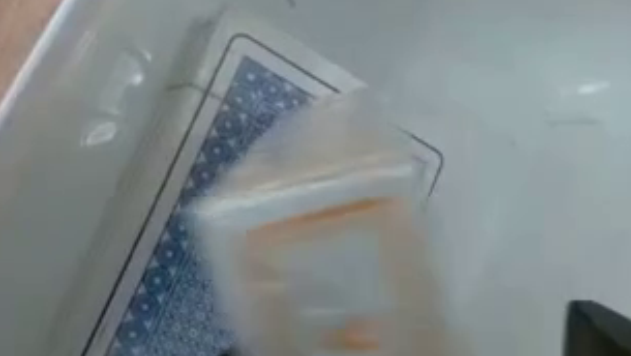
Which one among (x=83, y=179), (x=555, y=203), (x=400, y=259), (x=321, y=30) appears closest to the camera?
(x=400, y=259)

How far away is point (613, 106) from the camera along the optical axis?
0.548 feet

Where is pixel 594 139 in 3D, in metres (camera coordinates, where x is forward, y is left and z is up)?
(0.172, -0.074, 0.010)

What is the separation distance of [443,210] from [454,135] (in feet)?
0.065

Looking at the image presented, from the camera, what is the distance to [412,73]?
167 mm

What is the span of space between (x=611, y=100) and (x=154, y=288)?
0.394ft

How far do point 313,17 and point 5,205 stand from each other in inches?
2.95

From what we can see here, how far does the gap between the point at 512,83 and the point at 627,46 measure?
0.097 ft

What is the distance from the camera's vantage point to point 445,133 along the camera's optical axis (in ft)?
0.569

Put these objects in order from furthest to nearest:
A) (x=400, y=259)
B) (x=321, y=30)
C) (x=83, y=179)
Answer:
1. (x=321, y=30)
2. (x=83, y=179)
3. (x=400, y=259)

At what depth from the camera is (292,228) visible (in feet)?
0.208

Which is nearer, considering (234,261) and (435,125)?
(234,261)

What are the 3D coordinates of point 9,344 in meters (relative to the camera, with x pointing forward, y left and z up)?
(0.133, 0.058, -0.032)

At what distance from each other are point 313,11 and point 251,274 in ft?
0.334

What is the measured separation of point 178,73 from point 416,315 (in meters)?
0.090

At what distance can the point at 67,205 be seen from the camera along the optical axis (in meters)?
0.135

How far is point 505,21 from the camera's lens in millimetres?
165

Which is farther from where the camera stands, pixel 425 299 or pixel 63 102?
pixel 63 102

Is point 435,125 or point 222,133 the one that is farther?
point 435,125

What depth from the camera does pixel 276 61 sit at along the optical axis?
14.9cm

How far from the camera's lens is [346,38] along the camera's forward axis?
159 millimetres

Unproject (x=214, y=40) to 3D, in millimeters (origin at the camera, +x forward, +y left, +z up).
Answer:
(143, 20, 28)

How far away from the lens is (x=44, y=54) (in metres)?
0.144
